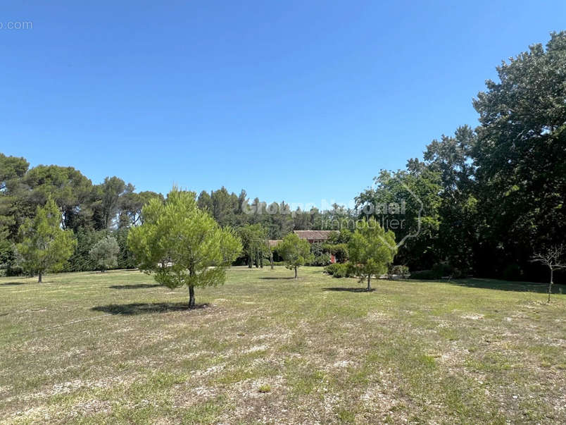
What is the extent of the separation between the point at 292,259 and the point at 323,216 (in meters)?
46.0

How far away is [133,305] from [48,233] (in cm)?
1450

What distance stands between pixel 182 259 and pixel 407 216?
2535cm

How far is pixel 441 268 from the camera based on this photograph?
88.8ft

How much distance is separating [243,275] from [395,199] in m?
17.4

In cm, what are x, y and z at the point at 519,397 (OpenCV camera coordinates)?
(327, 255, 425)

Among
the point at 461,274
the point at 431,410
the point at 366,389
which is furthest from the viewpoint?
the point at 461,274

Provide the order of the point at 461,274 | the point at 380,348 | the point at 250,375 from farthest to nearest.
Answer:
1. the point at 461,274
2. the point at 380,348
3. the point at 250,375

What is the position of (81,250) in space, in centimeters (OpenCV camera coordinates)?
(-2182, 423, 4147)

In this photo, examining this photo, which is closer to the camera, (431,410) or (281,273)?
(431,410)

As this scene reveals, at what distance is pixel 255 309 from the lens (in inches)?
495

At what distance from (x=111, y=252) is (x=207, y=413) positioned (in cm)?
4040

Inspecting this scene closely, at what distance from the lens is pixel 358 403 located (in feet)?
14.7

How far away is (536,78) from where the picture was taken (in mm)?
21572

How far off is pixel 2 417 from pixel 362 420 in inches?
177

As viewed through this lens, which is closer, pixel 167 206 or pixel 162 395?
pixel 162 395

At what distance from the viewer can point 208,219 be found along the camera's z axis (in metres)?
13.4

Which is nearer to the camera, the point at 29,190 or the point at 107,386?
the point at 107,386

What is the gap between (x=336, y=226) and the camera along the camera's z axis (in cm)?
5436

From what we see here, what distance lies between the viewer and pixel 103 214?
183 feet

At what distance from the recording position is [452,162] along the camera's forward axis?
38684mm

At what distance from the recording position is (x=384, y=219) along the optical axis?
113ft

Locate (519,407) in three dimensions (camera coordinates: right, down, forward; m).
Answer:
(3.07, 2.53, 4.00)
